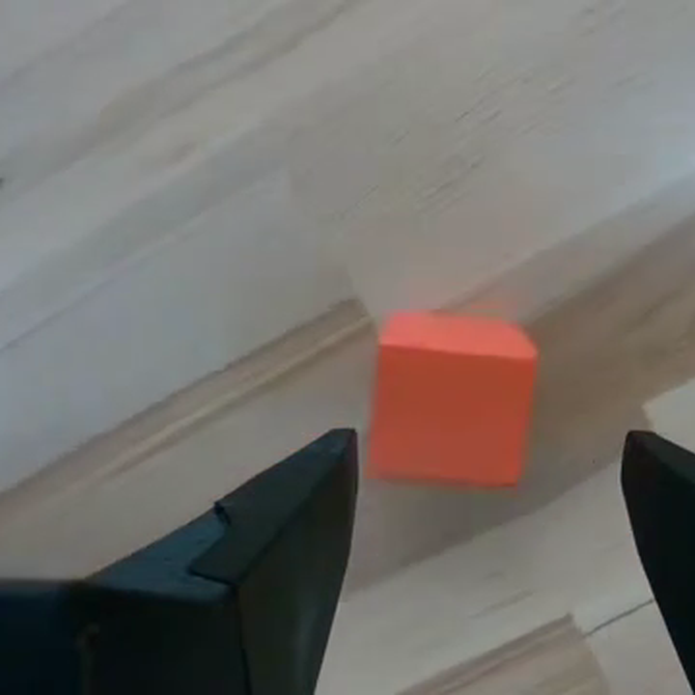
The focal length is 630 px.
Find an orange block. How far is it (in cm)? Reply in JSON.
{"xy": [450, 402], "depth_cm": 11.6}
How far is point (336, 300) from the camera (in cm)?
14.2
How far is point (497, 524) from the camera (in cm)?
15.6
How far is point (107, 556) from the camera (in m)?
0.157
